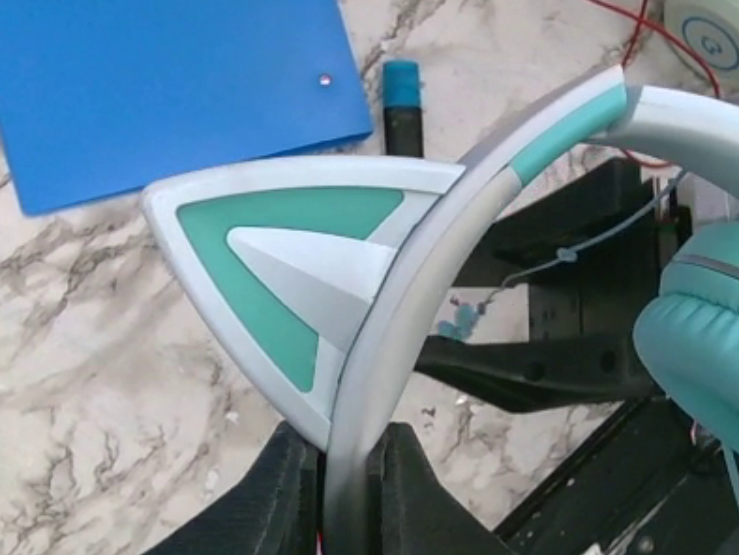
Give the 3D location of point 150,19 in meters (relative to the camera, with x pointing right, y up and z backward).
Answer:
(-0.139, 0.163, -0.485)

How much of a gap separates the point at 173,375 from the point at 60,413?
0.070 m

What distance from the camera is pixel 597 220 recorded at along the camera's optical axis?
0.258m

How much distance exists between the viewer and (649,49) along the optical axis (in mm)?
589

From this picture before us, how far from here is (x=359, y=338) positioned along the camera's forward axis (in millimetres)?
124

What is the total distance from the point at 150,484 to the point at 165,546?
39.6cm

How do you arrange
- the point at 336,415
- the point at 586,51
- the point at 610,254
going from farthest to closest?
the point at 586,51 > the point at 610,254 > the point at 336,415

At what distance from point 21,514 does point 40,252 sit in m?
0.159

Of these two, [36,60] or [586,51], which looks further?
[586,51]

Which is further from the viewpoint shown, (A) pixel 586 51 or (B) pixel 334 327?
(A) pixel 586 51

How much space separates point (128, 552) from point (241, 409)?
0.362 ft

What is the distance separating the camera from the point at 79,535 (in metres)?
0.435

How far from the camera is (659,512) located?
1.724ft

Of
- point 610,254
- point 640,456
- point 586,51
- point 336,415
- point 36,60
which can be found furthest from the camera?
point 586,51

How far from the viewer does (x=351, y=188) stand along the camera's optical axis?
4.91 inches

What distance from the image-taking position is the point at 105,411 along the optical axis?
1.480 feet

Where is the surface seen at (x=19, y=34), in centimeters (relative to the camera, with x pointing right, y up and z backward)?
(-21.6, 14.9, -47.0)

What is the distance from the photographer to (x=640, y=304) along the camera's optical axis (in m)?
0.249

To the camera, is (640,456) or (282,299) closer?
(282,299)

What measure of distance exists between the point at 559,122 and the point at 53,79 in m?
0.425

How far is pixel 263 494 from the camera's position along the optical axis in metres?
0.099

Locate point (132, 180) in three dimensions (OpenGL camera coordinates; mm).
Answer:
(-149, 60, -472)

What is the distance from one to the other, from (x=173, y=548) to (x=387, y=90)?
467mm
